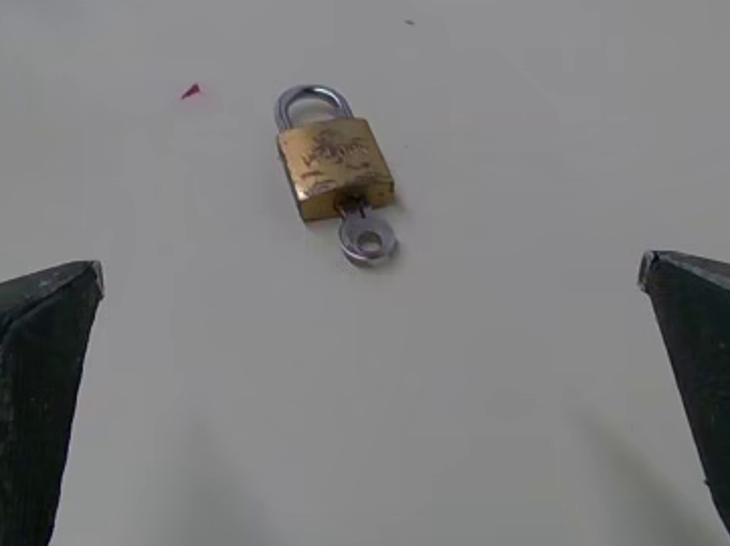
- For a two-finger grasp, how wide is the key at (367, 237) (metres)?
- 0.013 metres, roughly.
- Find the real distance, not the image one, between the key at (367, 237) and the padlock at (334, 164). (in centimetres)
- ~1.9 centimetres
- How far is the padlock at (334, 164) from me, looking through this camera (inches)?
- Looks like 7.6 inches.
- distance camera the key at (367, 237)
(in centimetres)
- 18.9 centimetres.
